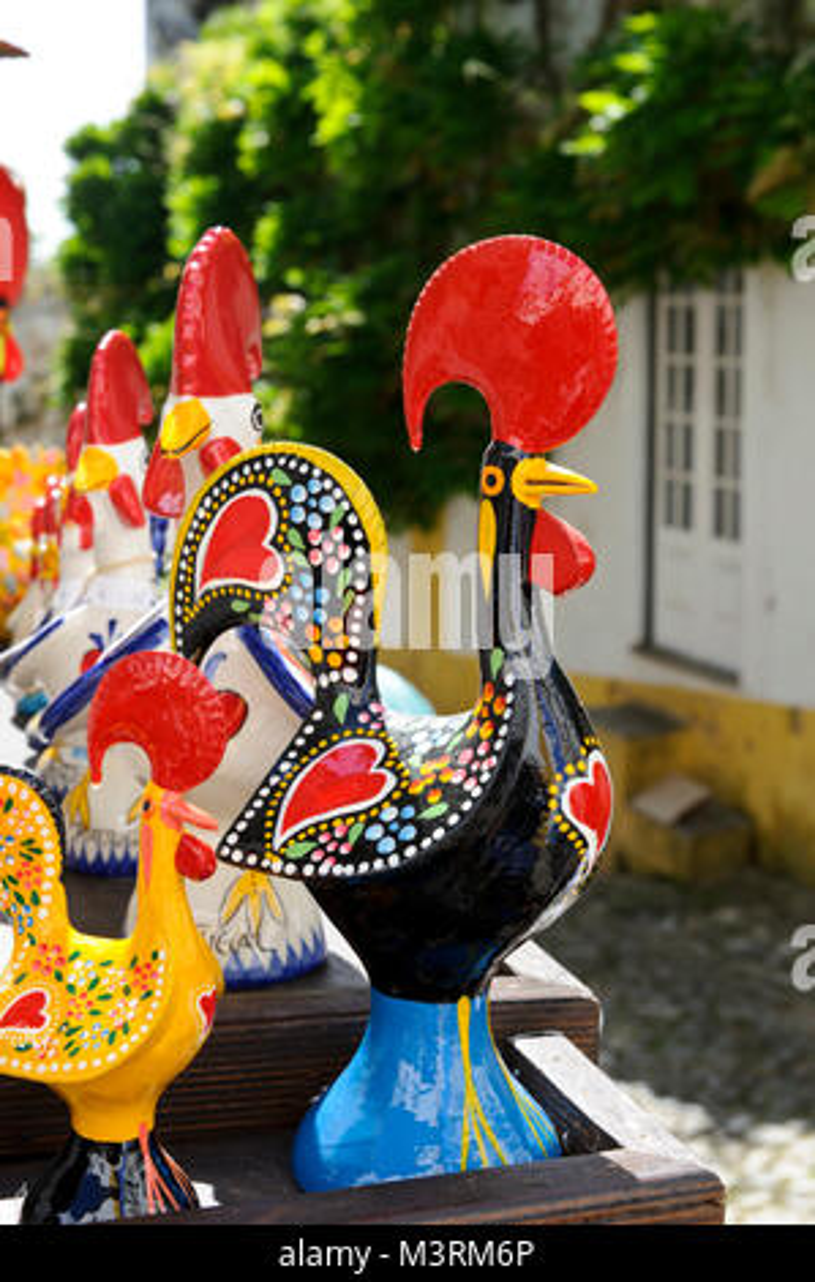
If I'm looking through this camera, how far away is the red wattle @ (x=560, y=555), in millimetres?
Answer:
663
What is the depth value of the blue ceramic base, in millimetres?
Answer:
676
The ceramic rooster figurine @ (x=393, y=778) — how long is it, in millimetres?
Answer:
242
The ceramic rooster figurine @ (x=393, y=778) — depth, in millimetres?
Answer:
661
